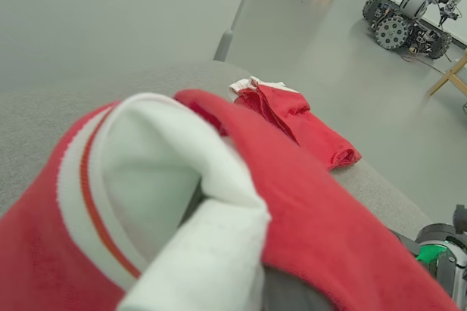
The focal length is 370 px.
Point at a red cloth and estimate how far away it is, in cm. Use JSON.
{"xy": [283, 107], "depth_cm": 49.6}
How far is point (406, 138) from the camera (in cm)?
203.0
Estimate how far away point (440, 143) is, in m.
2.140
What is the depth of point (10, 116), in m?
0.371
